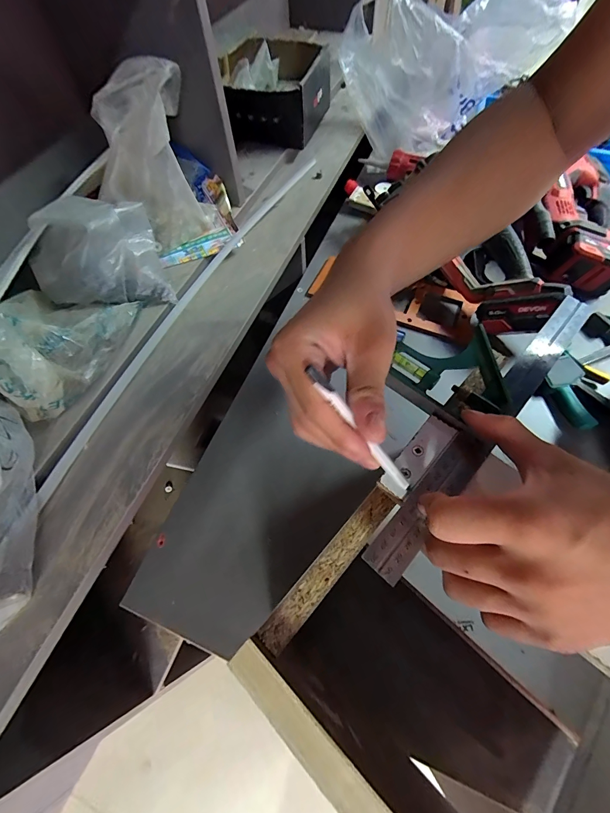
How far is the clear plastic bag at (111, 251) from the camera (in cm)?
45.0
